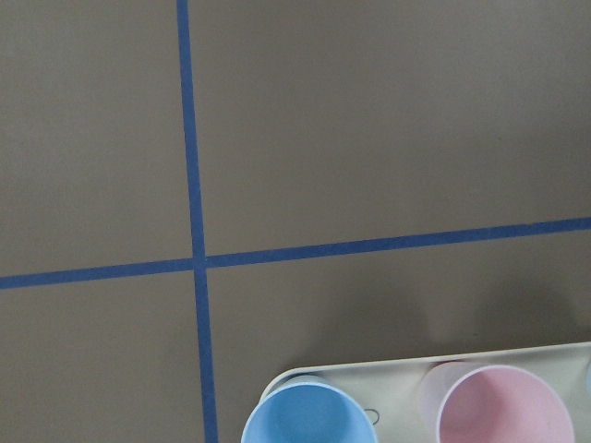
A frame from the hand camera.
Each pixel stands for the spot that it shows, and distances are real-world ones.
Distance, the spot at pixel column 62, row 52 to the spot at pixel column 307, row 355?
Answer:
335 mm
Camera distance of the spot at pixel column 355, row 146?
Answer:
358 mm
How far does the camera sit from the spot at pixel column 62, row 52?
Answer:
378 mm
Are the camera and the spot at pixel column 307, row 355 separated by more than 200 mm? Yes or no?
Answer:
yes
Looking at this photo, what's the depth of the spot at pixel column 479, row 315?
Answer:
332 mm
Where along the depth axis is the spot at pixel column 503, row 396, counting from the camera?
Answer:
306 mm
